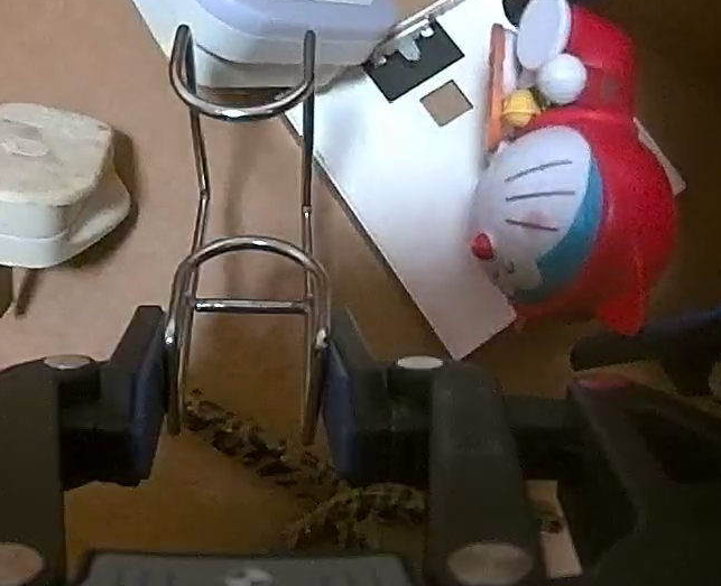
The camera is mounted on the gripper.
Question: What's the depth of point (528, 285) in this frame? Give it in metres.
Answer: Approximately 0.166 m

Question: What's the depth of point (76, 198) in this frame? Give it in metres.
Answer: Approximately 0.181 m

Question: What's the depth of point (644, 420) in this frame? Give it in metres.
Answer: Approximately 0.099 m

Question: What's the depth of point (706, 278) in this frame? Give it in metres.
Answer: Approximately 0.231 m

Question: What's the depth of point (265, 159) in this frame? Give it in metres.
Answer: Approximately 0.227 m

